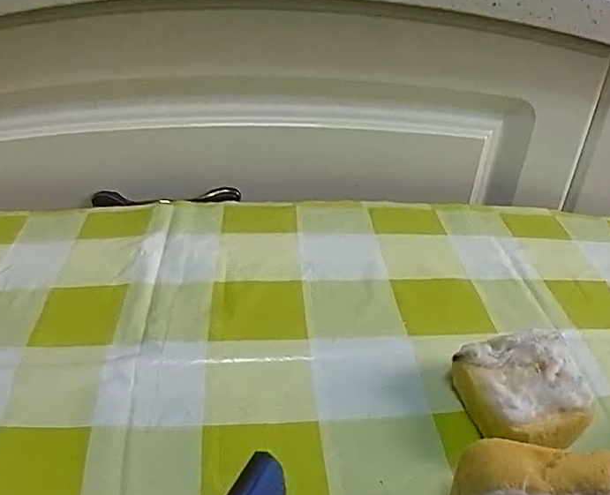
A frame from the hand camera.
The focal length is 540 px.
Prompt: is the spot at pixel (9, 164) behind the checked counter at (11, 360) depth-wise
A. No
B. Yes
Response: B

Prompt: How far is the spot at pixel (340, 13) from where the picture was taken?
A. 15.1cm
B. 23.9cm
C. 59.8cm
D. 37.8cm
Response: D

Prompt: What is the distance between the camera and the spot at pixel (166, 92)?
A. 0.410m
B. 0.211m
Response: A

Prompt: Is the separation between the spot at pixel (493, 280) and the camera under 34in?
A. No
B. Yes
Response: B

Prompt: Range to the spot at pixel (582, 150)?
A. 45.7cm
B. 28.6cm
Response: A

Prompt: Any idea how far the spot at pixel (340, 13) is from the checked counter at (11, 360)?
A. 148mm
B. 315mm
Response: B

